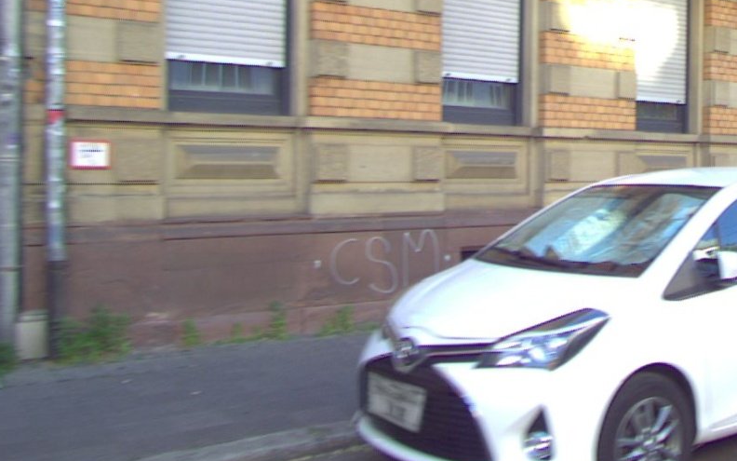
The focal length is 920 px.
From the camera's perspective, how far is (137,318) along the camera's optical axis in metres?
7.28

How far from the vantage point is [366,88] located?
808 centimetres

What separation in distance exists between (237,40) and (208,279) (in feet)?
6.25

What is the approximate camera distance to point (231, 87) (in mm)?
8200

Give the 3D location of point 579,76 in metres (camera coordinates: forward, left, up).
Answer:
(9.16, -2.13, 1.50)

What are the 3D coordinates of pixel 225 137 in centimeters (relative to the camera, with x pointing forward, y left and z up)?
(780, 111, 73)

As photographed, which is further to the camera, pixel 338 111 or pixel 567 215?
pixel 338 111

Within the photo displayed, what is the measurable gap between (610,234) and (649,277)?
2.03ft

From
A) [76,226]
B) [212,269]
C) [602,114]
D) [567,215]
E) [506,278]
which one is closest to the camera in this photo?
[506,278]

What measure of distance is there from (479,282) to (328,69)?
376 cm

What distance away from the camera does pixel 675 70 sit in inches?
400

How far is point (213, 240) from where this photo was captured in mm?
7497

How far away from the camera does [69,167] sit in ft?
23.1

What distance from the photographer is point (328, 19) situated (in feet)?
25.8

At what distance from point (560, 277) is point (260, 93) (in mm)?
4322

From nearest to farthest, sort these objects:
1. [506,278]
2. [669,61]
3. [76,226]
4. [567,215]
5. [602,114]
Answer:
[506,278] → [567,215] → [76,226] → [602,114] → [669,61]

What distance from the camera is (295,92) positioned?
803 cm

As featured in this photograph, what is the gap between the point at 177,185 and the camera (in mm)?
7624

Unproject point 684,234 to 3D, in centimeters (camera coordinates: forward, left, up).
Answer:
(430, -152, -3)

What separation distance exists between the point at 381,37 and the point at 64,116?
2.61 m

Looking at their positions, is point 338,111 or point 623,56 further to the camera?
point 623,56

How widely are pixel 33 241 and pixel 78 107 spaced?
936mm

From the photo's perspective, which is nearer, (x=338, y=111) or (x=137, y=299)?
(x=137, y=299)
